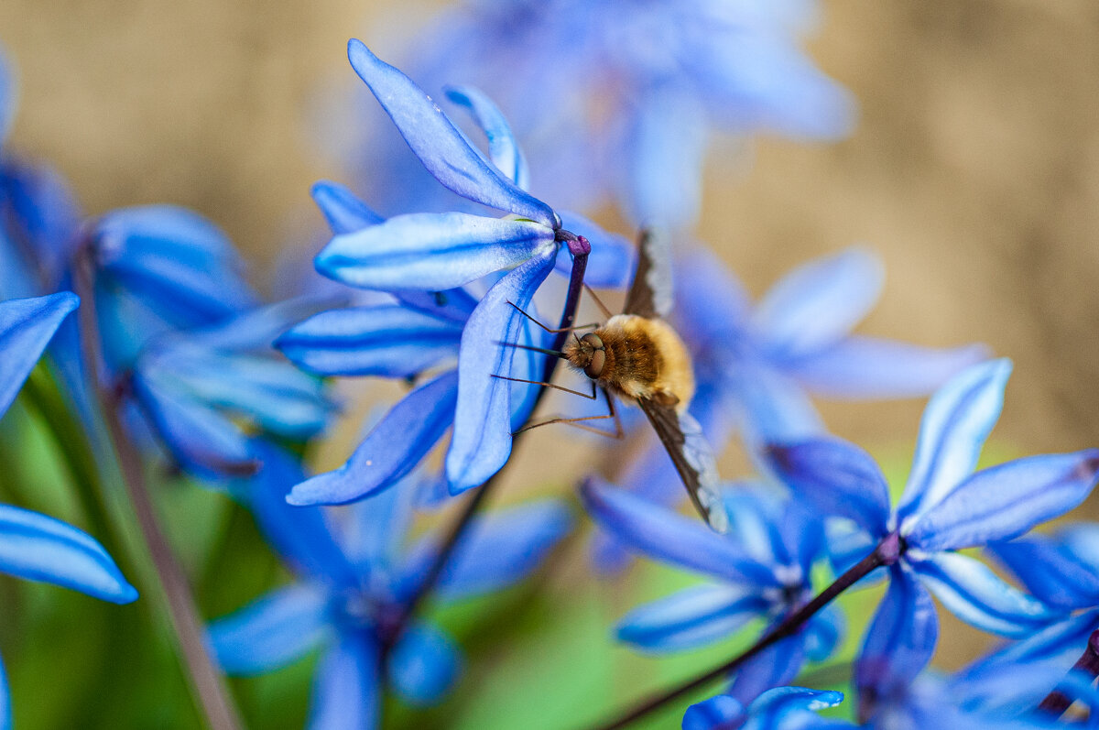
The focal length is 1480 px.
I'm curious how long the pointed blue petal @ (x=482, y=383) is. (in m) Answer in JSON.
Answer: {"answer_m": 0.015}
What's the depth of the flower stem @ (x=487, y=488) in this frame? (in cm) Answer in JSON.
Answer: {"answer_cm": 10.2}
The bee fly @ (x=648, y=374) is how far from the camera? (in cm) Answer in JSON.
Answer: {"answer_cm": 9.9}
